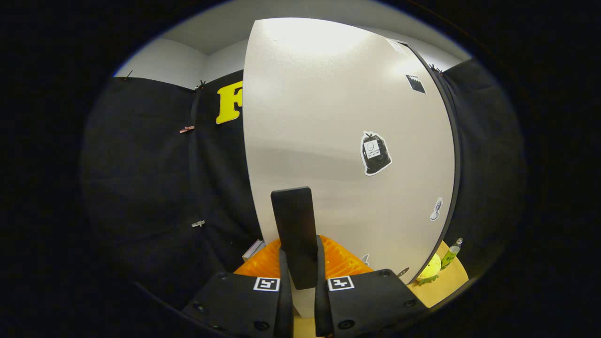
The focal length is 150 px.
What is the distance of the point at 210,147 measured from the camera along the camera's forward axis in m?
0.750

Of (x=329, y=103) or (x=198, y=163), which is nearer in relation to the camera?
(x=329, y=103)

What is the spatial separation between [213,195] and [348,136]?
0.849 meters

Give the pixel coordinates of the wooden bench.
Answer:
[446, 281]

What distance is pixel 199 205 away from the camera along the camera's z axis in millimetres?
763

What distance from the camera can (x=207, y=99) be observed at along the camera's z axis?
0.731m

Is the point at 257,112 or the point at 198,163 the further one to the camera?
the point at 198,163

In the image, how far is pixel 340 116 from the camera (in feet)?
0.515

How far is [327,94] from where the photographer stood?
15.2 cm

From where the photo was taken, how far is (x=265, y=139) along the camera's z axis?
15.5cm

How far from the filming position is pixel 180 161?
681 millimetres

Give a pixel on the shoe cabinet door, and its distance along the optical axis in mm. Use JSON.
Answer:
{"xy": [338, 141], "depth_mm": 162}

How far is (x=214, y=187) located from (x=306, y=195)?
2.686 feet

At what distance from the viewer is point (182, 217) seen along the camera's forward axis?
2.082 feet

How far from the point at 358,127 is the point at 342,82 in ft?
0.228

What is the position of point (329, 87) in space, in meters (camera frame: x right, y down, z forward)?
(0.029, -0.117, 0.150)

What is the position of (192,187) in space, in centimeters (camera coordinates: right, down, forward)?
(-67.3, 8.1, 74.3)

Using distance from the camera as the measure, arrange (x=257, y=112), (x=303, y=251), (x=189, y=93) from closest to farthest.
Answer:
(x=303, y=251) → (x=257, y=112) → (x=189, y=93)

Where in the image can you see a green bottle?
(451, 253)

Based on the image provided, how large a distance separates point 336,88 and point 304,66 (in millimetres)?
54
